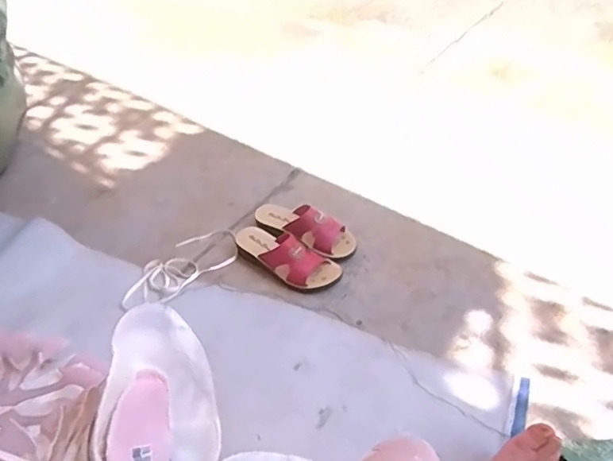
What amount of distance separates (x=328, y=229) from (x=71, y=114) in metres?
0.879

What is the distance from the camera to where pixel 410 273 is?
1048 mm

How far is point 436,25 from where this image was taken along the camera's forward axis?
178.9cm

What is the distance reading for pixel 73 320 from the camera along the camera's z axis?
0.986m

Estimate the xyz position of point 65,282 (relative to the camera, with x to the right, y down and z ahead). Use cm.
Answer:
(-46.2, 10.0, 103.1)

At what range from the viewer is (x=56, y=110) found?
151.2 cm

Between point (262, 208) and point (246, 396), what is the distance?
15.94 inches

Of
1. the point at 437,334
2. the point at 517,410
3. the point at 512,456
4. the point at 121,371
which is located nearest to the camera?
the point at 121,371

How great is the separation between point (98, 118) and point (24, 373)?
0.885 meters

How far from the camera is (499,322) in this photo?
0.959 meters

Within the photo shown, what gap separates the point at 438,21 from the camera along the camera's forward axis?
1.803 m

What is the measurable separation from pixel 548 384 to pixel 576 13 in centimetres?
150.3

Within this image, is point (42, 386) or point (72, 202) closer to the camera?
point (42, 386)

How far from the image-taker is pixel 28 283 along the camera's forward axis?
1.022 meters

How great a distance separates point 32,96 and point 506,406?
1.487 metres

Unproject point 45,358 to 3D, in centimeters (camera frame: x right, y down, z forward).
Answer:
(-38.9, 19.1, 80.2)

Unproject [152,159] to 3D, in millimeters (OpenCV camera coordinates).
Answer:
(-390, -179, 1358)

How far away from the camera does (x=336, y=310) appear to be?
0.998 metres

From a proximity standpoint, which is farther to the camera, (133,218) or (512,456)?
(133,218)

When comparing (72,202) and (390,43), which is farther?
(390,43)

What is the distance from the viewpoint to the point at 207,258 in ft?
3.569

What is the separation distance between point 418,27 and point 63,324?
4.652 feet

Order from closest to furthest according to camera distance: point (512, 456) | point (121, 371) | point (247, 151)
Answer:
point (121, 371) < point (512, 456) < point (247, 151)
